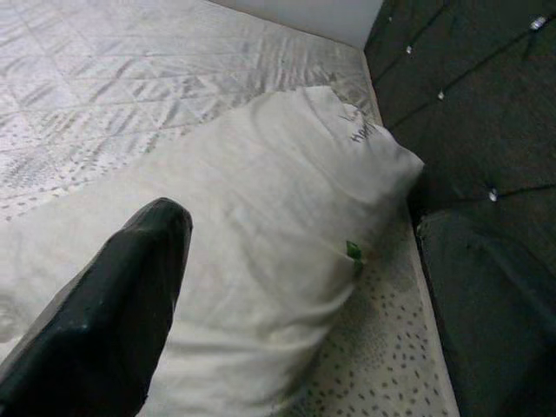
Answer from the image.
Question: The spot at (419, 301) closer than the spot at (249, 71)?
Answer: yes

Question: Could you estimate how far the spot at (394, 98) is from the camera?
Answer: 880 mm

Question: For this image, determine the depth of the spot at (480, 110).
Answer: 551 mm

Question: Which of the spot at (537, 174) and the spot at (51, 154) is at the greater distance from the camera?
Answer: the spot at (51, 154)

